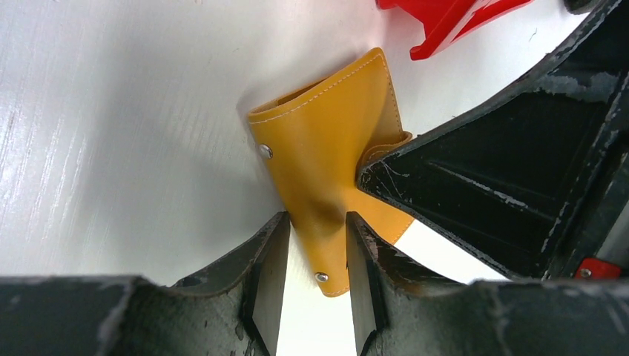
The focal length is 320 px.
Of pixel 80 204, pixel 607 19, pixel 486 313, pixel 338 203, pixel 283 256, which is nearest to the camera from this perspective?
pixel 486 313

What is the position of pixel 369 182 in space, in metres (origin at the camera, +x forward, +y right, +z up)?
(0.147, 0.023, -0.002)

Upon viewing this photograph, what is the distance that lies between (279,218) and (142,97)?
6.5 centimetres

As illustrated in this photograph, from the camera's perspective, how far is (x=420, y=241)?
0.234m

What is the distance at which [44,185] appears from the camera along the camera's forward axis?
0.311ft

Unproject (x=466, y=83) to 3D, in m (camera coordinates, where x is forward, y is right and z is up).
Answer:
(0.230, 0.106, 0.069)

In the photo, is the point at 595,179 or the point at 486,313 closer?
the point at 486,313

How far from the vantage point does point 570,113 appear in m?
0.093

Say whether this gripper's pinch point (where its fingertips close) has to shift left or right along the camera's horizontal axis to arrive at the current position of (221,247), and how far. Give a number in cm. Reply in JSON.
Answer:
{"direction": "left", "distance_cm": 4.0}

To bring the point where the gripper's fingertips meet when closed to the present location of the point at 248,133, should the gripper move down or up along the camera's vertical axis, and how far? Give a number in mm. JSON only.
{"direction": "up", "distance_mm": 37}

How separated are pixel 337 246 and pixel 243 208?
0.051 meters

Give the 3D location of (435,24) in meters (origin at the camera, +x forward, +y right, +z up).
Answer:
(0.138, 0.050, 0.067)

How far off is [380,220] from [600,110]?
107 millimetres

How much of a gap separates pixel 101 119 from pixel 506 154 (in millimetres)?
132

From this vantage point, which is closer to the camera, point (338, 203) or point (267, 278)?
point (267, 278)

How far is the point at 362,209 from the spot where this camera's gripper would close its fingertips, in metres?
0.028

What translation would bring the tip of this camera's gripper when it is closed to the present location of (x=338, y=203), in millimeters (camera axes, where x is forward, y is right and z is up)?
(2, 11, 7)

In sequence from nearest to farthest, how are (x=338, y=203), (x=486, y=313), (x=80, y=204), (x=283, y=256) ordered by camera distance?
(x=486, y=313), (x=80, y=204), (x=283, y=256), (x=338, y=203)

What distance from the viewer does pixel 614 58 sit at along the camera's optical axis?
83 millimetres

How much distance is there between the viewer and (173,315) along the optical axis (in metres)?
0.040

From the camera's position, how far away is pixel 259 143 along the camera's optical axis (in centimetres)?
13.0

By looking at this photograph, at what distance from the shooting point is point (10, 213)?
0.092 meters

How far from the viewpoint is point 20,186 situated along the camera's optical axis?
0.301 feet

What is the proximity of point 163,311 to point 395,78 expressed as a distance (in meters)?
0.173

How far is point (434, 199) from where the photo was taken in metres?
0.129

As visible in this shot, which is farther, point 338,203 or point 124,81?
point 338,203

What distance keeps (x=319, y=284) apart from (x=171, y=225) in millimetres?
82
